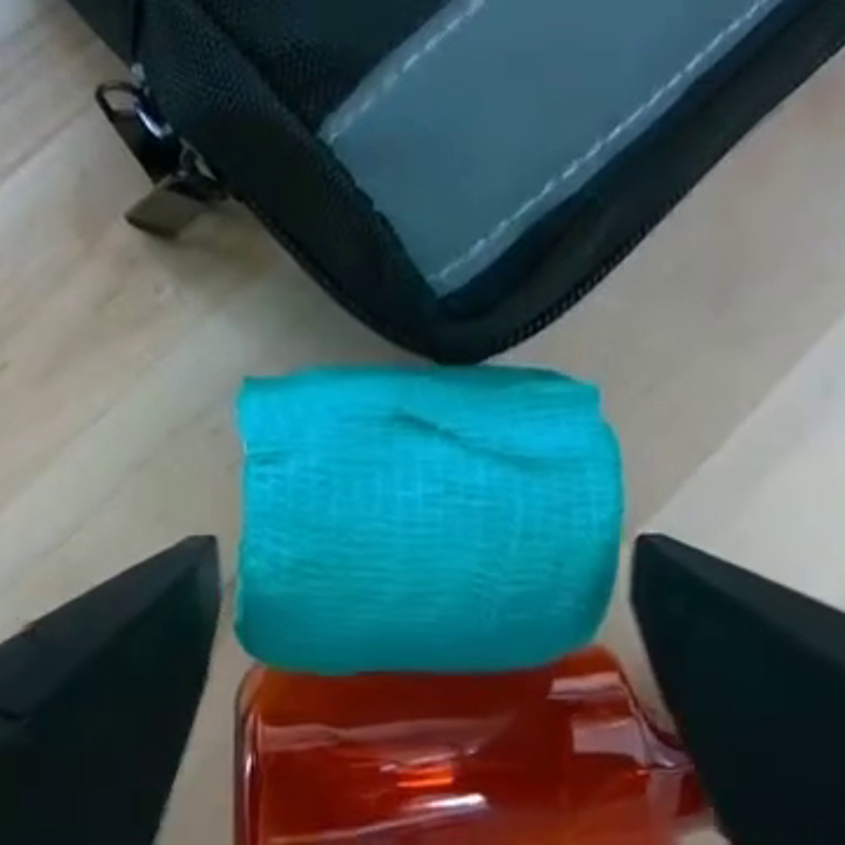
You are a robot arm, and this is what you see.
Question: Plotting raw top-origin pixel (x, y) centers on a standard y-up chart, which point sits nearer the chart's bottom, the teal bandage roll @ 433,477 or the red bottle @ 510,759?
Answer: The teal bandage roll.

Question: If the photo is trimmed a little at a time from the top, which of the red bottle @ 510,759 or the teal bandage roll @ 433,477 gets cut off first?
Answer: The teal bandage roll.

